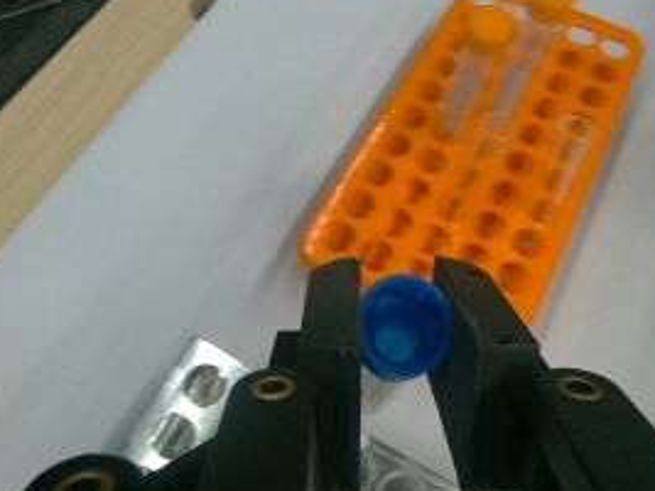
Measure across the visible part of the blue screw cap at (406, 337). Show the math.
True size ≈ 1.8 cm
Edges: (406, 276), (406, 379)
Size in pixels = 379 − 276 = 103 px
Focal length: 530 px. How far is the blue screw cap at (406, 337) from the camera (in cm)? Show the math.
Depth = focal length × true size / size in pixels = 530 × 1.8 / 103 = 9.3 cm
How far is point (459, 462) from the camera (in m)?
0.084
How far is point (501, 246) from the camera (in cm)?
27.9
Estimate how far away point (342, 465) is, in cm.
8.0
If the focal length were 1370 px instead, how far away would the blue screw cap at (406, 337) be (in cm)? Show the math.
Depth = focal length × true size / size in pixels = 1370 × 1.8 / 103 = 23.9 cm
